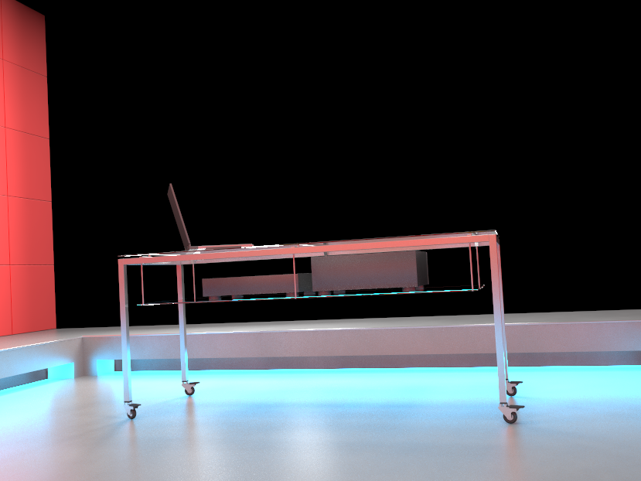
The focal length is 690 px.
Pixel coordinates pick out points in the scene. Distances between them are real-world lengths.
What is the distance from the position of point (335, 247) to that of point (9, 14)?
3.78 metres

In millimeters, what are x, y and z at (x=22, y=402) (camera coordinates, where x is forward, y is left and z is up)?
(3414, 1501, -817)

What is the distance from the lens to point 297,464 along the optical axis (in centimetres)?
205

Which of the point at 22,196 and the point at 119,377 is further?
the point at 22,196

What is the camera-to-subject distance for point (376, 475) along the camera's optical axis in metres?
1.90

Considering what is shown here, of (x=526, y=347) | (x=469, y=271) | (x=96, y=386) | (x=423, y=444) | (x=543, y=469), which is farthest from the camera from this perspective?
(x=469, y=271)

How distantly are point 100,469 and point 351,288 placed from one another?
1172 millimetres

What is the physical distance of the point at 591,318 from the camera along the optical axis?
3693 mm

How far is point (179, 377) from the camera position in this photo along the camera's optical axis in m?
4.03

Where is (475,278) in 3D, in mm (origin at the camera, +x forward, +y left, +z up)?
(4468, -1005, -248)

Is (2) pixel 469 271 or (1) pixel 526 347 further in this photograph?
(2) pixel 469 271

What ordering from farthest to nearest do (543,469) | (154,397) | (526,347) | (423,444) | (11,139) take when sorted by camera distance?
(11,139), (526,347), (154,397), (423,444), (543,469)

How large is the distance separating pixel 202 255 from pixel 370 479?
1258 mm

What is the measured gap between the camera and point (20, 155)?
16.6 feet

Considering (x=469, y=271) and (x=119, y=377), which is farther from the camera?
(x=469, y=271)

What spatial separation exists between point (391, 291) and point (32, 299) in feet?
11.1

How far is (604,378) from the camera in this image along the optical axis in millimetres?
3285

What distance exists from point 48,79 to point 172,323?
2.21m

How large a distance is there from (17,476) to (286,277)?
49.1 inches

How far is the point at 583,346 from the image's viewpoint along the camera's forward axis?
139 inches

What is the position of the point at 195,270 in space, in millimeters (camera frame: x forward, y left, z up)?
(5010, 920, -219)

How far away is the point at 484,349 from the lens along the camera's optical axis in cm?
366

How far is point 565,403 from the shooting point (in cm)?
276
